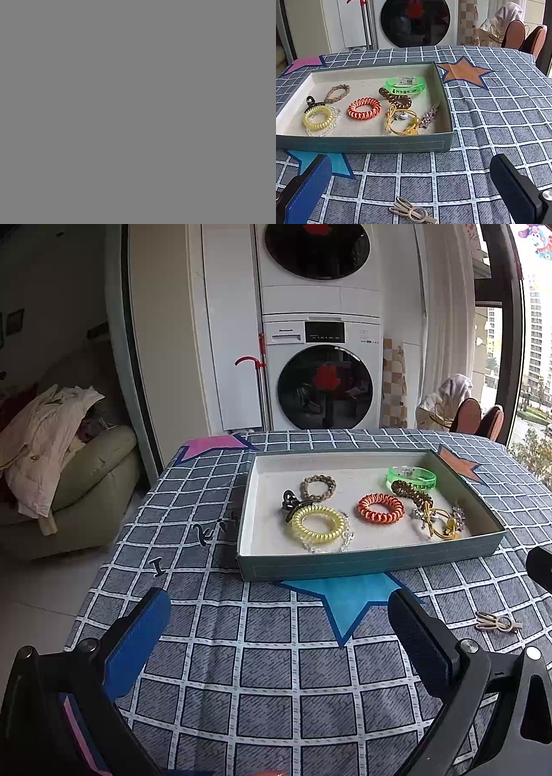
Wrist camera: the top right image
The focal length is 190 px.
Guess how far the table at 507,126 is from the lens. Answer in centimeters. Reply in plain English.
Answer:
The table at 507,126 has a depth from the camera of 27.6 centimeters.
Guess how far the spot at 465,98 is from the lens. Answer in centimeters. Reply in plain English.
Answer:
The spot at 465,98 has a depth from the camera of 33.6 centimeters.
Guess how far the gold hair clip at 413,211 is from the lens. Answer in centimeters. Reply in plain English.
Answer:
The gold hair clip at 413,211 has a depth from the camera of 18.2 centimeters.
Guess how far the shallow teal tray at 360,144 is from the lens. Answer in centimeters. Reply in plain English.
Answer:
The shallow teal tray at 360,144 has a depth from the camera of 23.6 centimeters.
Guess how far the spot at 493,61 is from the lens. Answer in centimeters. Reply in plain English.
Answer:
The spot at 493,61 has a depth from the camera of 46.8 centimeters.
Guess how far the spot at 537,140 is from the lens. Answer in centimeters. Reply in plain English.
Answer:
The spot at 537,140 has a depth from the camera of 24.7 centimeters.
